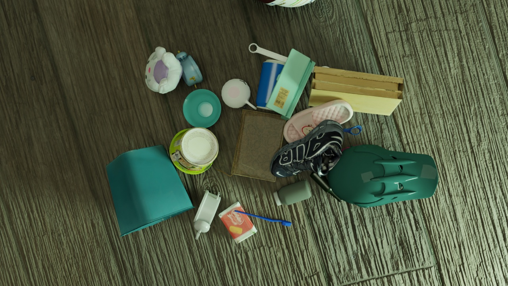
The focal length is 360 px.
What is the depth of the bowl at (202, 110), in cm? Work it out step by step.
Opposite edges: (202, 88), (202, 127)
Physical span ≈ 12.3 cm
Apparent span = 127 - 88 = 39 px
Distance = focal length · physical span / apparent span = 360 · 12.3 / 39 = 113.5 cm
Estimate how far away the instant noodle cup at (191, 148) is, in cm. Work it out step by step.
Opposite edges: (169, 150), (218, 150)
Physical span ≈ 15.1 cm
Apparent span = 218 - 169 = 49 px
Distance = focal length · physical span / apparent span = 360 · 15.1 / 49 = 110.9 cm
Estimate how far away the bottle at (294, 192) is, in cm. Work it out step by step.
Opposite edges: (274, 199), (310, 188)
Physical span ≈ 11.7 cm
Apparent span = √((310 - 274)² + (199 - 188)²) = 38 px
Distance = focal length · physical span / apparent span = 360 · 11.7 / 38 = 110.8 cm
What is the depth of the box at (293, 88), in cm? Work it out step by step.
Opposite edges: (303, 55), (276, 112)
Physical span ≈ 18.8 cm
Apparent span = √((303 - 276)² + (112 - 55)²) = 63 px
Distance = focal length · physical span / apparent span = 360 · 18.8 / 63 = 107.4 cm
